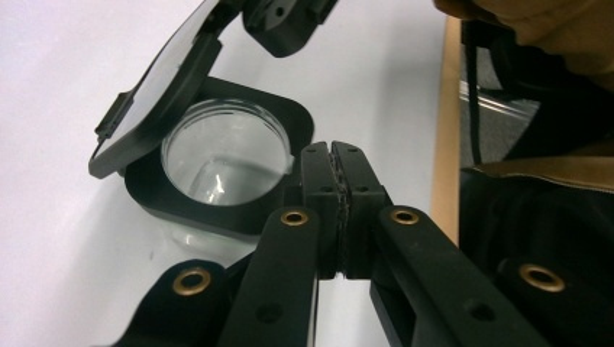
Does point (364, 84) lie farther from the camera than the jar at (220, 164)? Yes.
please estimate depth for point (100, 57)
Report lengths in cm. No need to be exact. I'd say 25 centimetres.
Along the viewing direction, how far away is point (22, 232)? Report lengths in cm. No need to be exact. Around 19 centimetres.
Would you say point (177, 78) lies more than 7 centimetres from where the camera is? Yes.
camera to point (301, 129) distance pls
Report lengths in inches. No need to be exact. Depth: 6 inches.
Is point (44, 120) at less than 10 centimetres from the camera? No.
